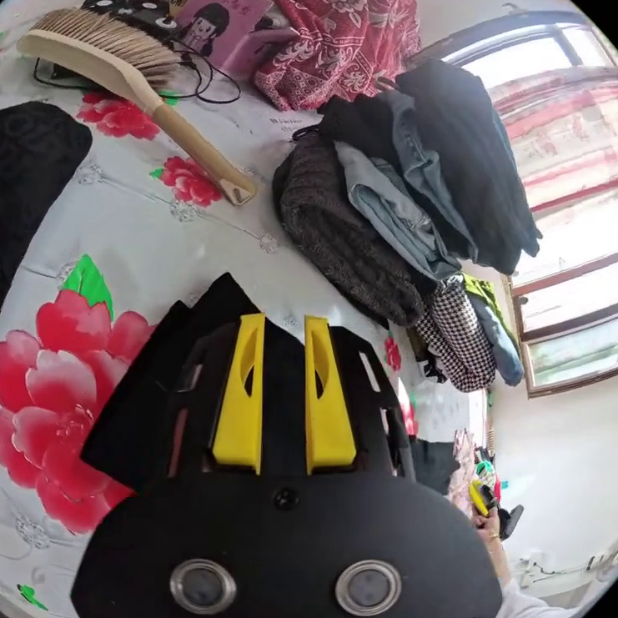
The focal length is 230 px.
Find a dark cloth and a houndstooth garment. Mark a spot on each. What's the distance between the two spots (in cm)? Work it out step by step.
Dark cloth: at (309, 192), depth ≈ 26.2 cm
Houndstooth garment: at (448, 325), depth ≈ 44.2 cm
Offset in the image plane ≈ 36.3 cm
Depth offset = 44.2 - 26.2 = 18.0 cm
Total distance = √(offset in the image plane² + depth offset²) = √(36.3² + 18.0²) = 40.5 cm
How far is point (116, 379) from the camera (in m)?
0.154
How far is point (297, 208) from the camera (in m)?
0.285
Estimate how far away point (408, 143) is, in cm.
21.8
